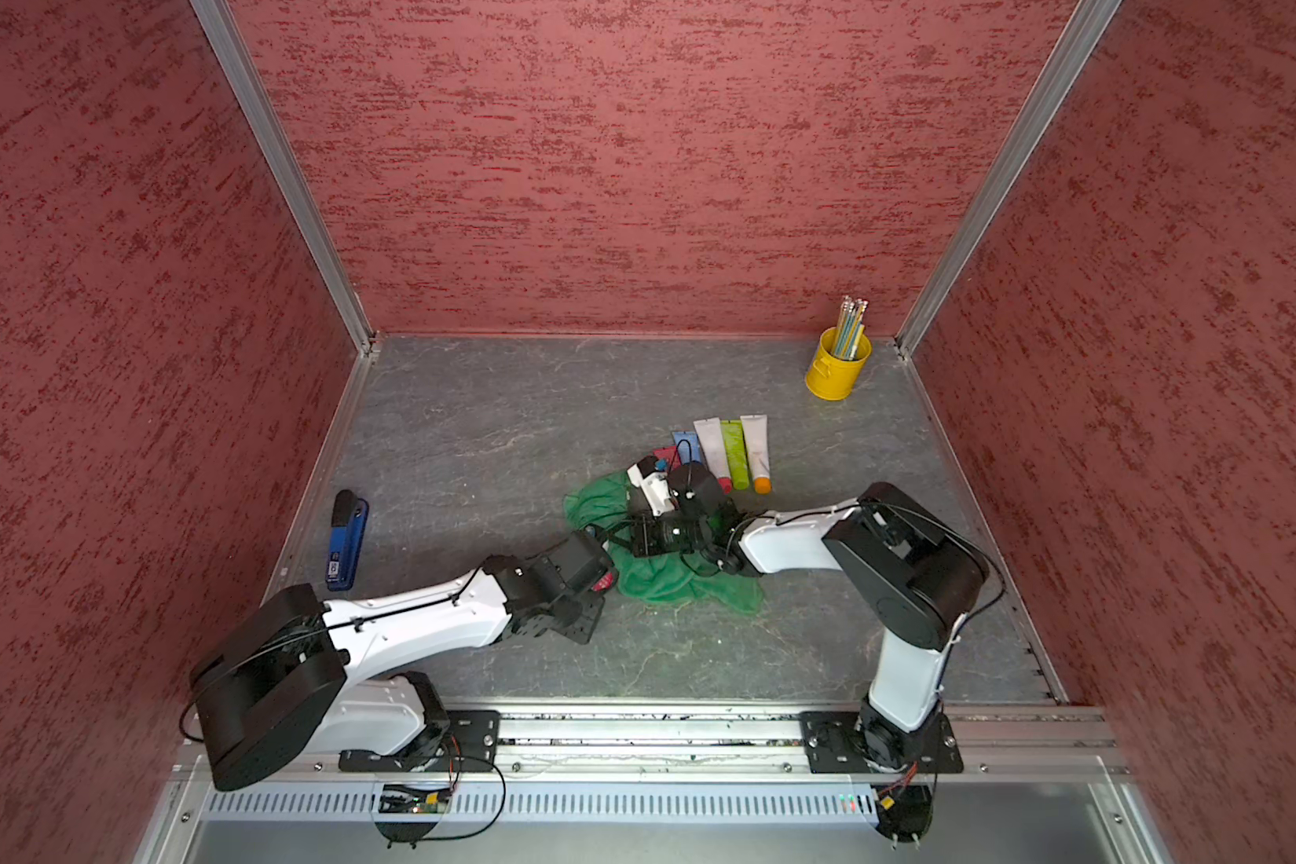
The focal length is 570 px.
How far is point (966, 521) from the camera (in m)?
0.978
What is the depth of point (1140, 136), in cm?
72.8
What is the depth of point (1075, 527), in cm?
82.6
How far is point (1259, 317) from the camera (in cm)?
59.0
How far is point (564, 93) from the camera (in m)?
0.861
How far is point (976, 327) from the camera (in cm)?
104.5
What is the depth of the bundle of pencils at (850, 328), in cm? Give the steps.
True size ~ 11.2 cm
Edges: (843, 358), (856, 299)
Size in pixels = sqrt((856 - 843)**2 + (358 - 299)**2) = 60 px
Depth = focal length * true size / size in pixels = 570 * 11.2 / 60 = 106.4 cm
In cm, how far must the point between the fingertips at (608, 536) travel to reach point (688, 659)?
21.4
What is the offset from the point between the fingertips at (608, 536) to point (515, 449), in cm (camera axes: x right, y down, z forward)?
-17.3, -12.6, 13.9
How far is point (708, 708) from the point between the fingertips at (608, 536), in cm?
27.8
